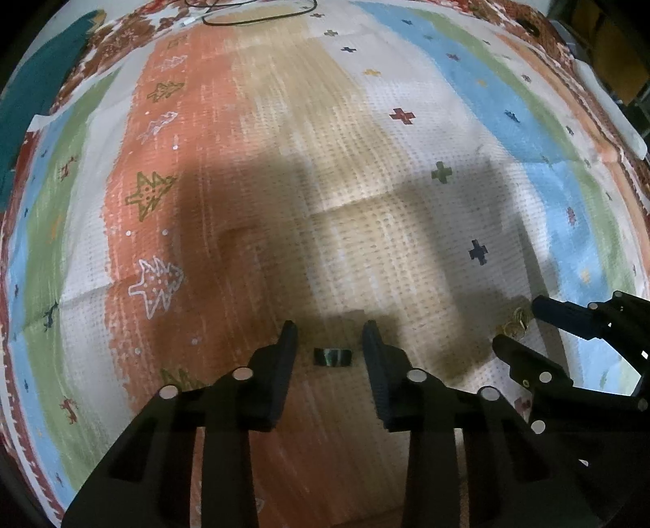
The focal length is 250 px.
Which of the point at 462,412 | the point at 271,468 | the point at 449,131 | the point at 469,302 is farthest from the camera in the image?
the point at 449,131

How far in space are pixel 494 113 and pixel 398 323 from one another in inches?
8.81

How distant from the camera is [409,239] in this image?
13.4 cm

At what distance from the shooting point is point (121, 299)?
0.372 feet

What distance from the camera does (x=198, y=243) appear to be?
0.127 m

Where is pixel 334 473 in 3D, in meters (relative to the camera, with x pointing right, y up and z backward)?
(0.003, -0.110, -0.100)

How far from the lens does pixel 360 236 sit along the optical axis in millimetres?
133

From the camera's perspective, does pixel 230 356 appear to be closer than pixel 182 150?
Yes

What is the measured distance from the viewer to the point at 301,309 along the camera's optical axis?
0.123 metres

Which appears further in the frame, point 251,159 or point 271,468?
point 251,159

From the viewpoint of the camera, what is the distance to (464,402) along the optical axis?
6.4cm

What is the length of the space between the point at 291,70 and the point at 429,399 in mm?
246

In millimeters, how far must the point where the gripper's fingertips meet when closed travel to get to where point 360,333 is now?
18

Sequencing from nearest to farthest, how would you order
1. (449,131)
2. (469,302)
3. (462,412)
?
1. (462,412)
2. (469,302)
3. (449,131)

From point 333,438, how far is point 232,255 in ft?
0.363

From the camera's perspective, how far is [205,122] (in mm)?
149

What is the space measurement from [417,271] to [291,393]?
0.299ft

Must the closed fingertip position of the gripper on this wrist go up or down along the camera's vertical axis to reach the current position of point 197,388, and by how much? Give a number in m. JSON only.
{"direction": "down", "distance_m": 0.028}

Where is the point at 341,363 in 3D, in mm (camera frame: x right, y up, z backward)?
(6, -47, -117)

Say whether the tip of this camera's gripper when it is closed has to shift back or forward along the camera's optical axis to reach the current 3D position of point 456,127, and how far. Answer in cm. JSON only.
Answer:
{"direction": "forward", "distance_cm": 2.7}

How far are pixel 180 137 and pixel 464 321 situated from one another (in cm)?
22.8

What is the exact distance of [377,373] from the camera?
0.279 ft

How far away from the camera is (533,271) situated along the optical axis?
0.132m

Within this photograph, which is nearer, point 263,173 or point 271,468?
point 271,468

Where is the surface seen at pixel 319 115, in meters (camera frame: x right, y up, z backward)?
(-0.007, 0.108, -0.153)

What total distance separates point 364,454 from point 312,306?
86 mm

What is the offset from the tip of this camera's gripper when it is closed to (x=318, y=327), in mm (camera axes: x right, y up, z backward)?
(-5, 5, 9)
